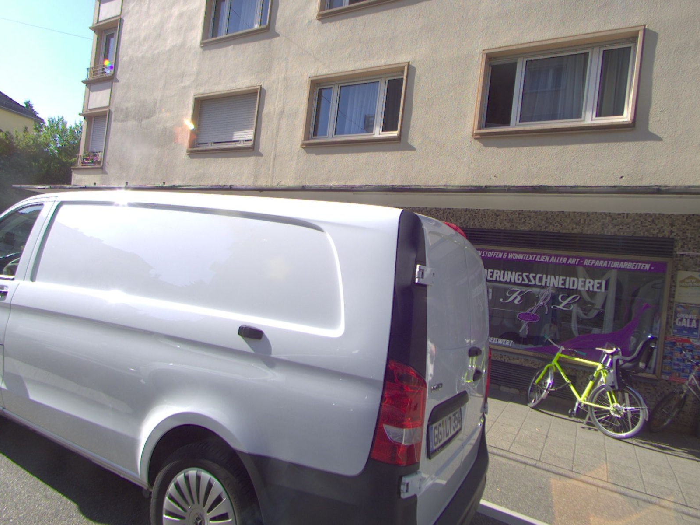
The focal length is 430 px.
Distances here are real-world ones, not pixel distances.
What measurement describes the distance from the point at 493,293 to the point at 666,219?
16.5ft

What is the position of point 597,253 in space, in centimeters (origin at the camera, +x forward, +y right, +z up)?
(656, 363, 13)

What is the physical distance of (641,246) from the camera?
254 inches

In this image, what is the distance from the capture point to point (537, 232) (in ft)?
23.4

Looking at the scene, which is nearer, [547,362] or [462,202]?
[547,362]

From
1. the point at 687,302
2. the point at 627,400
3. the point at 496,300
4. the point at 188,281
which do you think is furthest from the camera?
the point at 687,302

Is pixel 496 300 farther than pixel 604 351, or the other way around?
pixel 604 351

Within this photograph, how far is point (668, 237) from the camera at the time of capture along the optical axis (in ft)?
20.8

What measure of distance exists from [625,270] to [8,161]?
4090 centimetres

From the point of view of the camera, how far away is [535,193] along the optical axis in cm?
617

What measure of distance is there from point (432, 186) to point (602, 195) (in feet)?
9.28

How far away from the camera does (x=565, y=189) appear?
233 inches

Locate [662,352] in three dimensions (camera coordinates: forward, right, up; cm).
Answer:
(615, 429, -120)

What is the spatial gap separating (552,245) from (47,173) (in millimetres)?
37938

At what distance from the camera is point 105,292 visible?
2438 mm

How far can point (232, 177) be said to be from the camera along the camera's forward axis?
409 inches

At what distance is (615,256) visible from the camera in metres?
6.48

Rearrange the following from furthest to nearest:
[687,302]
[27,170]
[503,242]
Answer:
[27,170], [503,242], [687,302]

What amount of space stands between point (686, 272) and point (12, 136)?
49.0 m

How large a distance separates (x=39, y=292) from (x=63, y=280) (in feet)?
0.66

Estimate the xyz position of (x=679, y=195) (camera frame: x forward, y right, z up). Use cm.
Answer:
(549, 400, 78)

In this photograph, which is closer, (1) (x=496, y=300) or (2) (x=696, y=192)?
(1) (x=496, y=300)

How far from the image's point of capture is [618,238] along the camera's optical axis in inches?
261
